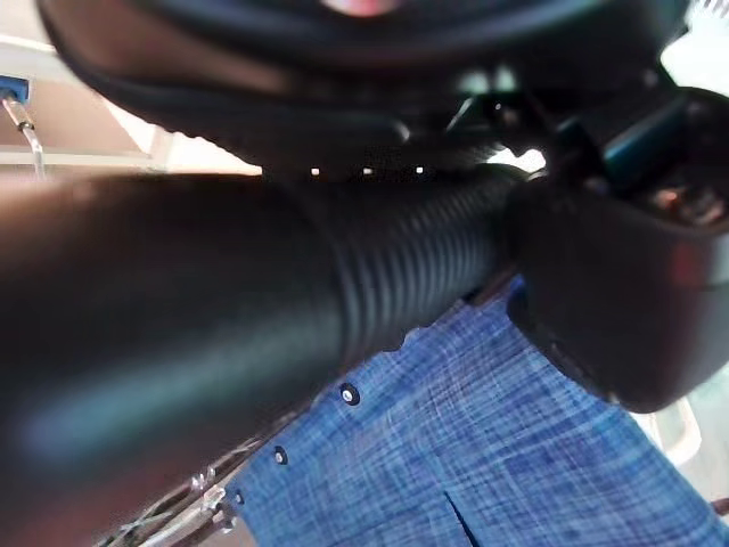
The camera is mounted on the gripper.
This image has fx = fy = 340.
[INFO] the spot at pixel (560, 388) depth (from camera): 158 millimeters
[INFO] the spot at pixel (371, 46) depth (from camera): 42 millimeters
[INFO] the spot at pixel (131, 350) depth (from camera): 35 millimeters
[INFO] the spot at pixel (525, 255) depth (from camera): 65 millimeters
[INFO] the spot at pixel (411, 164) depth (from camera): 64 millimeters
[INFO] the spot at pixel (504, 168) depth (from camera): 74 millimeters
